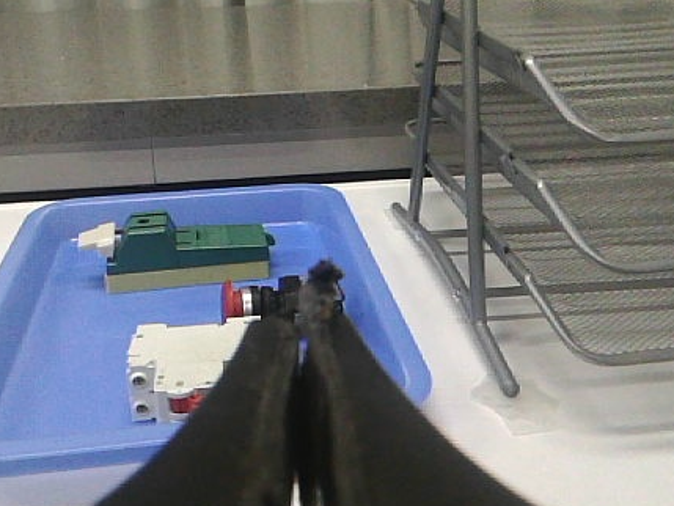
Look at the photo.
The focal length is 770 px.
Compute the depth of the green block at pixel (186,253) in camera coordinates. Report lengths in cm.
About 55.7 cm.
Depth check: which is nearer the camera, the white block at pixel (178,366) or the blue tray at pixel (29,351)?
The white block.
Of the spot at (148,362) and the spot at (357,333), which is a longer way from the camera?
The spot at (148,362).
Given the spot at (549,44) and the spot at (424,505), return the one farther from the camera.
The spot at (549,44).
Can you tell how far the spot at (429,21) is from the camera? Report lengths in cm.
About 54.5 cm.
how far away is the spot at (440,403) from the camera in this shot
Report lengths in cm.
About 45.5 cm.
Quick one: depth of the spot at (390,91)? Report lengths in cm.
About 73.6 cm.
